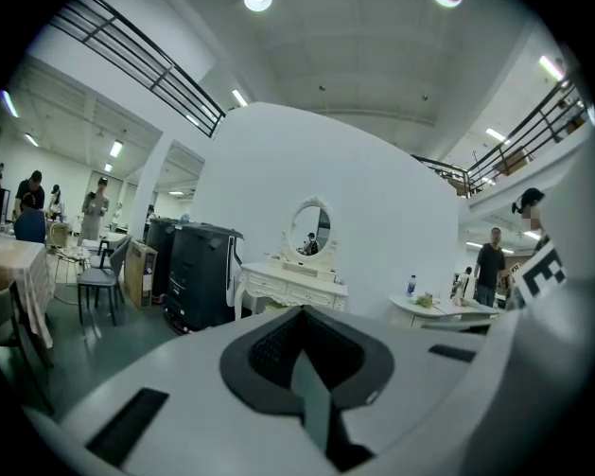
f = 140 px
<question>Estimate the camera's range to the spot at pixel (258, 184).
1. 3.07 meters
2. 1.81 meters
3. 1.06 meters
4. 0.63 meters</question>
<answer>2</answer>
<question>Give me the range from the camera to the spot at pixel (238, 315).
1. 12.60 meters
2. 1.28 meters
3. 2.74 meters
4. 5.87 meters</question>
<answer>2</answer>
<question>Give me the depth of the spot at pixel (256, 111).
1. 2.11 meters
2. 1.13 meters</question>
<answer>1</answer>
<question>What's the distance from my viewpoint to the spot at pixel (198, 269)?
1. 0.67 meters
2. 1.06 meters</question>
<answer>2</answer>
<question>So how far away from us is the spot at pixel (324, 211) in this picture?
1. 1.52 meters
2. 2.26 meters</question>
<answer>1</answer>
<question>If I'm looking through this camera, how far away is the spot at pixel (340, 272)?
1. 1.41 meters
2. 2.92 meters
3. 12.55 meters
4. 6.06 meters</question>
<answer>1</answer>
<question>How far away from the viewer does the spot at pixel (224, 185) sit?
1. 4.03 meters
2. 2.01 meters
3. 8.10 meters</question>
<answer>2</answer>
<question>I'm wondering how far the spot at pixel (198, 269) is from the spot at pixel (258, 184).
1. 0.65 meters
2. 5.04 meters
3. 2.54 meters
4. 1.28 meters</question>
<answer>4</answer>
